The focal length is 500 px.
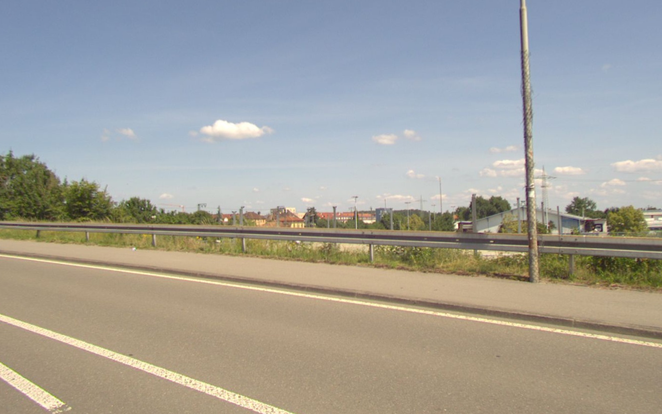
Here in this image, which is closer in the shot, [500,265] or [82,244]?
[500,265]

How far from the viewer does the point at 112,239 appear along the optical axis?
58.0 feet

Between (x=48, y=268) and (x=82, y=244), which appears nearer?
(x=48, y=268)

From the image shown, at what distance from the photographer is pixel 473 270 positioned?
9.23 metres

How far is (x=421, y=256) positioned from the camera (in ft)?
36.1

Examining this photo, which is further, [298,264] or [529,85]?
[298,264]

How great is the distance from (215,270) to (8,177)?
88.6 feet

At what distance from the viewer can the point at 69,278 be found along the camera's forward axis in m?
10.4

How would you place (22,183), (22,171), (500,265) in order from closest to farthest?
1. (500,265)
2. (22,183)
3. (22,171)

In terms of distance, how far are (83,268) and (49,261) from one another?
2000 mm

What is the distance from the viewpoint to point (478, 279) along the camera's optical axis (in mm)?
8731

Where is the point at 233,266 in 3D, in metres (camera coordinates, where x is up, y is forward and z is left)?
(-1.29, 11.26, 2.18)

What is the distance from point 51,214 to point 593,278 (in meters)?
26.3

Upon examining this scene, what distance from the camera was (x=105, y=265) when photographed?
1213cm

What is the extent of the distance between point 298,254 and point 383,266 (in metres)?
2.81

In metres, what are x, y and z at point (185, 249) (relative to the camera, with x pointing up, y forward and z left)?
(-1.23, 14.91, 4.31)

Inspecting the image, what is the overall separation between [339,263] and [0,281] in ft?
22.6

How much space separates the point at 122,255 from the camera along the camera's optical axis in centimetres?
1439

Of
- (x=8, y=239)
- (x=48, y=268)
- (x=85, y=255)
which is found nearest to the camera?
(x=48, y=268)

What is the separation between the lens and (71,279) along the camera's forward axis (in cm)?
1018

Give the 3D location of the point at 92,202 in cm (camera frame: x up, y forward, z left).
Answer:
(20, 2263, 1080)

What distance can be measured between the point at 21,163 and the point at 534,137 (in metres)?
33.7

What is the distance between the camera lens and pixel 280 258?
1256 cm
